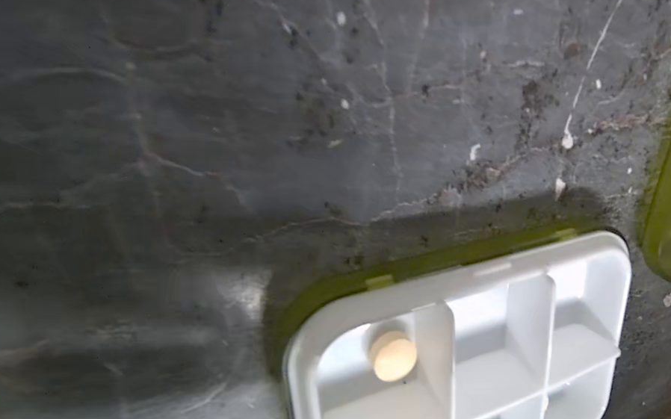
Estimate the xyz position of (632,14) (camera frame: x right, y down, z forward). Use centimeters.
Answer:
(7.4, -4.6, 11.6)

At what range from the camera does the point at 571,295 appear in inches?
4.96

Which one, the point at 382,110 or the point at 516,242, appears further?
the point at 516,242

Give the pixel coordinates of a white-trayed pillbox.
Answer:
(457, 364)

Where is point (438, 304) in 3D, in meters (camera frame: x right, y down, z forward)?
(0.024, 0.020, 0.109)

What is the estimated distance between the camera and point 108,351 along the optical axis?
10.5 centimetres

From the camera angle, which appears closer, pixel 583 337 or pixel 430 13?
pixel 430 13

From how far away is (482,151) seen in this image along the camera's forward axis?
115mm

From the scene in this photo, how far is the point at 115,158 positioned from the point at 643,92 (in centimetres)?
12.5

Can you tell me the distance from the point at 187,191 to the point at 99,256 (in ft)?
0.06

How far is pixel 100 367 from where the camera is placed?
10.5 centimetres

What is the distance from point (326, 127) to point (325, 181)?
10 millimetres

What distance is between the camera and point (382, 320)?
0.11 metres

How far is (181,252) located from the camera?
10.3cm

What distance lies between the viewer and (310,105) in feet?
0.33

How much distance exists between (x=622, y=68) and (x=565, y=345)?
0.229 ft

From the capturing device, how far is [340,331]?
106mm
